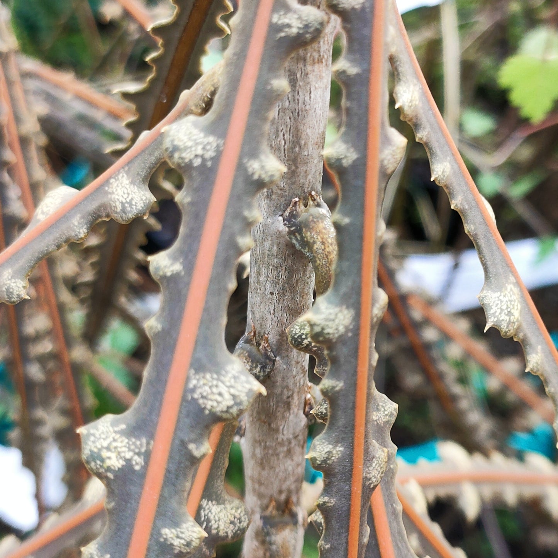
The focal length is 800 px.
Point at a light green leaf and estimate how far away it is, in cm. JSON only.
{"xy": [477, 122], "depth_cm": 51.7}
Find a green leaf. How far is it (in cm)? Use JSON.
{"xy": [121, 338], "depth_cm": 48.8}
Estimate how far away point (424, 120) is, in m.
0.24
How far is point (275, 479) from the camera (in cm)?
28.1
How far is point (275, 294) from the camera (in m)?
0.26
